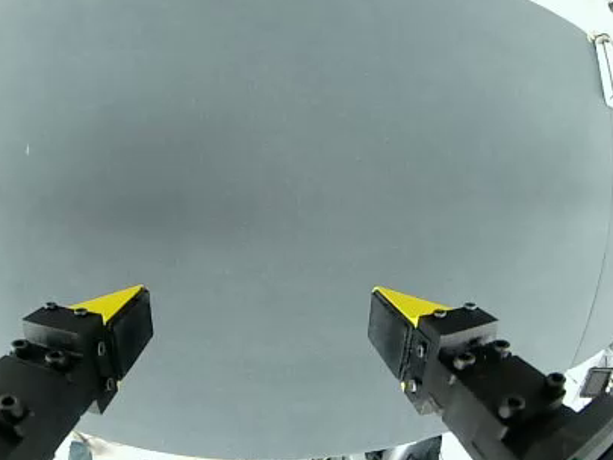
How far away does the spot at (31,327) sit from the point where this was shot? 56 mm
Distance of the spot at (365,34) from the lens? 295 mm
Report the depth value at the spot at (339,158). 316 mm
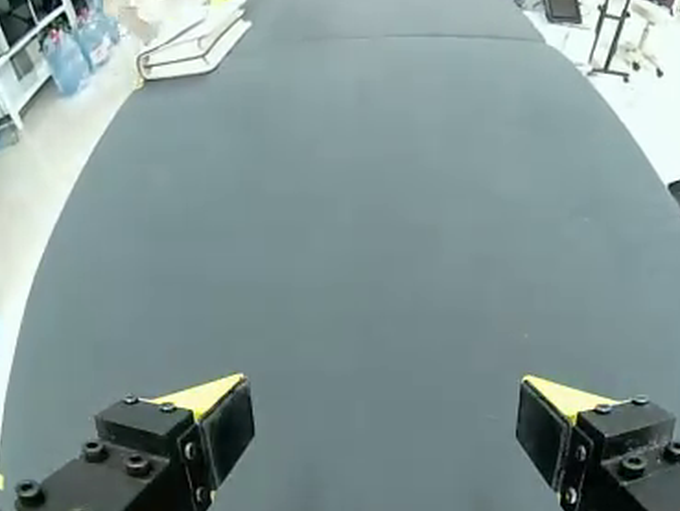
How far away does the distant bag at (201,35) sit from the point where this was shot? 496 mm
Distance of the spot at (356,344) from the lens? 267 mm
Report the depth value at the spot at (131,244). 342 mm
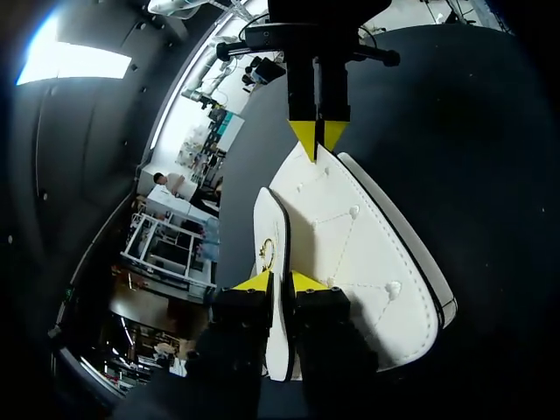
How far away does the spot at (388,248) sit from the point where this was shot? 77 mm
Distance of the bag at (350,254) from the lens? 99 mm
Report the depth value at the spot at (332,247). 116 mm
